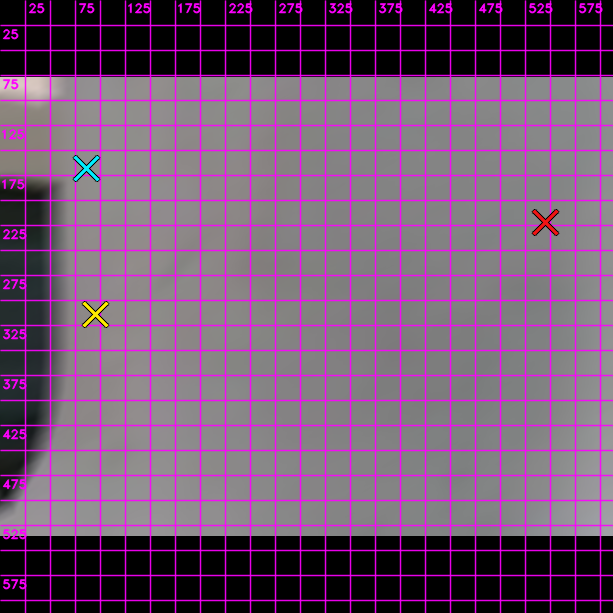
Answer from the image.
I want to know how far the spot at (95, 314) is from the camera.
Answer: 2.3 inches.
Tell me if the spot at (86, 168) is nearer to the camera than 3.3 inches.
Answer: yes
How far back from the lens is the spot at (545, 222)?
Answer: I'd estimate 2.3 inches.
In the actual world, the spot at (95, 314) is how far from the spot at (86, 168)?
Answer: Roughly 0.4 inches in a straight line.
